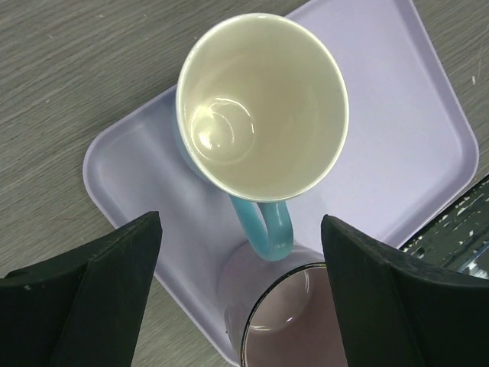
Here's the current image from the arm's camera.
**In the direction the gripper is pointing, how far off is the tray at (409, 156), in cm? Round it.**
It's 12 centimeters.

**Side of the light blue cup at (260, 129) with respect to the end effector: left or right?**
Hmm, right.

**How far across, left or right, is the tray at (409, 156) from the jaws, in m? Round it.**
It comes to 0.16 meters to the right.

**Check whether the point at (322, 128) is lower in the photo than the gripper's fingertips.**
No.

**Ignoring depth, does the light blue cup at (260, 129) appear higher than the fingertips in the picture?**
Yes.

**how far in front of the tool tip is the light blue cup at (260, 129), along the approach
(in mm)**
92 millimeters.

